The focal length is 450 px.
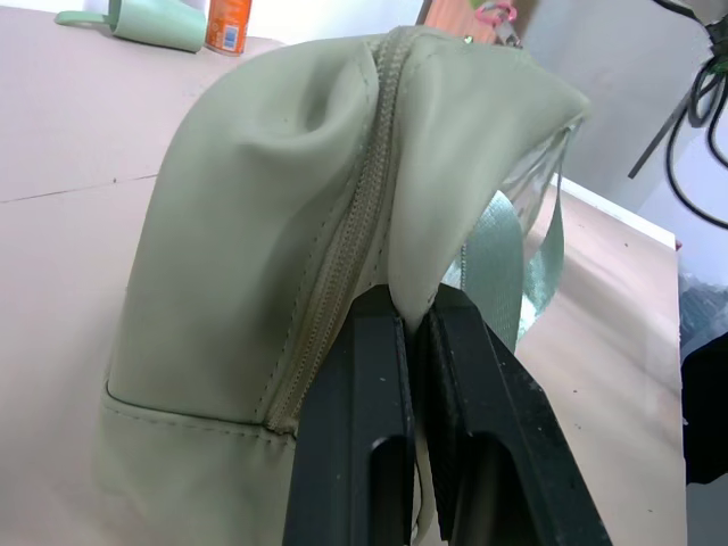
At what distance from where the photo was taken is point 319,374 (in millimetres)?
66

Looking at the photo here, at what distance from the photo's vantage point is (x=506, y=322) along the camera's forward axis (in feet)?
0.41

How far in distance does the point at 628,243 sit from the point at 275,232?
611mm

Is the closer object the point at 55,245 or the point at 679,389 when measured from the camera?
the point at 55,245

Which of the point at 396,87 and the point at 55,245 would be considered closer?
the point at 396,87

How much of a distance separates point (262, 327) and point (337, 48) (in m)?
0.07

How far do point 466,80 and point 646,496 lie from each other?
0.780ft

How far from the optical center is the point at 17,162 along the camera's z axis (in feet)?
0.86

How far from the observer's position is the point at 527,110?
98 millimetres

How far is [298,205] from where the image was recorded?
3.72 inches

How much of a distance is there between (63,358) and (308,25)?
876mm

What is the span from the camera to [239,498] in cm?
10.7

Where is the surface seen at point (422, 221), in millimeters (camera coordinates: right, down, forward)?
(10, -10, 82)

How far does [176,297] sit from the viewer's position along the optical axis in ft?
0.31

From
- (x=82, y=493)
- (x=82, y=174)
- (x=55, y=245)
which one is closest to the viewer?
(x=82, y=493)

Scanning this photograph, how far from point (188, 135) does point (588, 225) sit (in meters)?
0.59

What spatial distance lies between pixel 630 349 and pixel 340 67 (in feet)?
1.13

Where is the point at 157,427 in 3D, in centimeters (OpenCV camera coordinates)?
(-4.9, 3.5, 10.1)

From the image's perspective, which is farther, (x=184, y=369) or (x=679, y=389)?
(x=679, y=389)

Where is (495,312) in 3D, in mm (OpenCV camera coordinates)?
(33, 10, 119)

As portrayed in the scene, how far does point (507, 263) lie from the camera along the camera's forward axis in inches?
4.64

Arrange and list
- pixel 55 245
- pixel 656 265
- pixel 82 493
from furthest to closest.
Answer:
pixel 656 265, pixel 55 245, pixel 82 493

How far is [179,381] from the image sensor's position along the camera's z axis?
0.322ft
